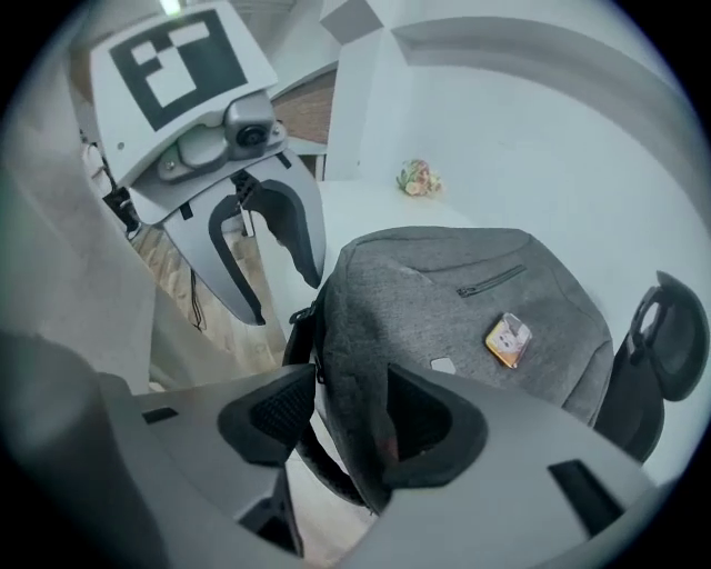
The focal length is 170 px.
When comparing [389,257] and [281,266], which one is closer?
[389,257]

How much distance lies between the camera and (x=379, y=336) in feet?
0.42

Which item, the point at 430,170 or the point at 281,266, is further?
the point at 430,170

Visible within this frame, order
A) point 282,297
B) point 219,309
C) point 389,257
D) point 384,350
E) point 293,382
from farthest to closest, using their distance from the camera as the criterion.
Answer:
point 219,309 > point 282,297 > point 389,257 > point 384,350 > point 293,382

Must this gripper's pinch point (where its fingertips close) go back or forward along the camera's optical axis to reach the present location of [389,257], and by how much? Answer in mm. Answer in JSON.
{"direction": "forward", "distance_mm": 42}

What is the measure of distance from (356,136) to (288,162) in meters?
0.96

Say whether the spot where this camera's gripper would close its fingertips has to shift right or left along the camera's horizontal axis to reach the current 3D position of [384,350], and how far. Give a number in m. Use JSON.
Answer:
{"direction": "right", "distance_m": 0.032}

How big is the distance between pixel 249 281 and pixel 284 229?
1.18m

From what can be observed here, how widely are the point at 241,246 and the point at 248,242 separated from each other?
6.5cm

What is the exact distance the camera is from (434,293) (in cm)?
14.5

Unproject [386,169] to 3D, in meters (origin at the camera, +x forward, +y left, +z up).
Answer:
(0.889, -0.197, 0.671)

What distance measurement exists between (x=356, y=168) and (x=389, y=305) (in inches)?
38.46

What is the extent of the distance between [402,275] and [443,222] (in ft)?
1.24

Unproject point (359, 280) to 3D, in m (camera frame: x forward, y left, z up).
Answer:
(0.138, -0.005, 0.001)

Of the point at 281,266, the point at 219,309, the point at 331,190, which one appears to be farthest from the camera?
the point at 219,309

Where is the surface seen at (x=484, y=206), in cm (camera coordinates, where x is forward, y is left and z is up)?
(54.4, -53.2, 30.5)

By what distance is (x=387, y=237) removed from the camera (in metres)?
0.16

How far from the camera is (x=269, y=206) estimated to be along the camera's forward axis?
0.392ft

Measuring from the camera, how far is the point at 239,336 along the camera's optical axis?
866 millimetres

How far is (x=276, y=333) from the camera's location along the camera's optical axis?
901mm

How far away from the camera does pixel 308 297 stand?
7.65 inches

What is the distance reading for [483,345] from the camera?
0.461ft

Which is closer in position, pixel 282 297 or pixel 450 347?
pixel 450 347

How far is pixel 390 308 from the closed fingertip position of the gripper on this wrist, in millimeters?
57

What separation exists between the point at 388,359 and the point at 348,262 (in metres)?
0.09

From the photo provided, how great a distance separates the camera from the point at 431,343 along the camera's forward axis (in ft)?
0.43

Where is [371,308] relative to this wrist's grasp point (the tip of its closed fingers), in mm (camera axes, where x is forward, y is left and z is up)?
(27, -22, 32)
